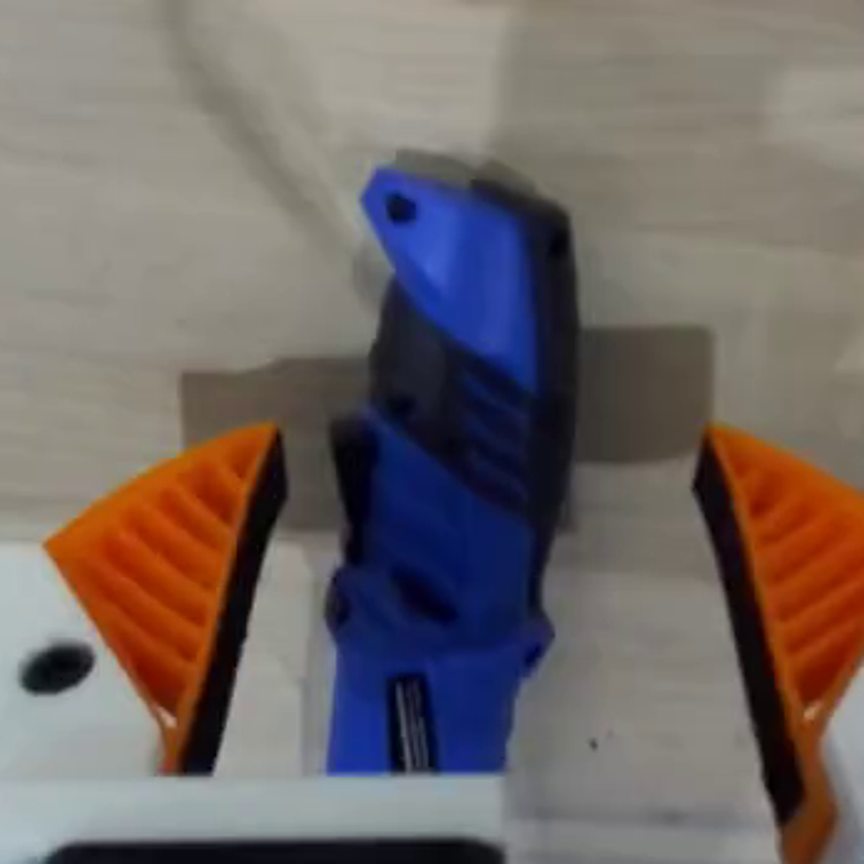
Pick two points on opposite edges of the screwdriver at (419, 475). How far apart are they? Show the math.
True span ~ 5.4 cm
Edges: (337, 466), (565, 491)
Span in pixels = sqrt((565 - 337)**2 + (491 - 466)**2) = 229 px
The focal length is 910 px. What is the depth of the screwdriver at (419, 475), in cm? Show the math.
Depth = focal length * true span / span in pixels = 910 * 5.4 / 229 = 21.5 cm
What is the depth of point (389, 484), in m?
0.21
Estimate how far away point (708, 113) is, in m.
0.22
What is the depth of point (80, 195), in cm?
21.7
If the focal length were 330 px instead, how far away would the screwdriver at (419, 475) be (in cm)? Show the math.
Depth = focal length * true span / span in pixels = 330 * 5.4 / 229 = 7.8 cm
